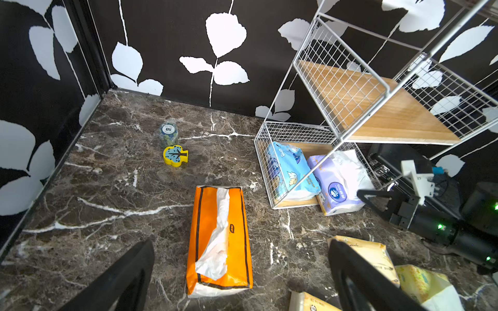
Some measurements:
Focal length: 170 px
Q1. Which way must you shift to be aligned with the light blue tissue pack at column 289, row 156: left or right? Reply in plain English.
A1. I'd say right.

Q2. Which way must you shift to be aligned with the small yellow toy at column 175, row 156: left or right? Reply in plain English.
A2. I'd say left.

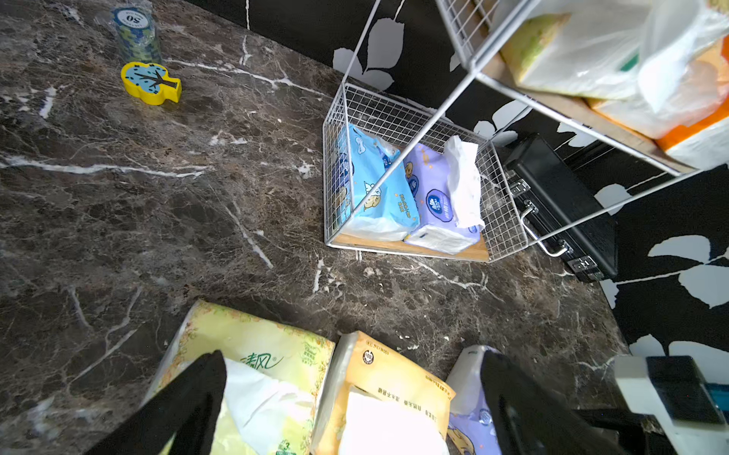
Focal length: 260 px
Q3. Which way must you shift to be aligned with the white tissue at column 464, row 177: left or right? Reply in plain English.
A3. I'd say right.

Q4. Which way must you shift to be aligned with the light blue pack at column 388, row 218: left or right? Reply in plain English.
A4. I'd say right.

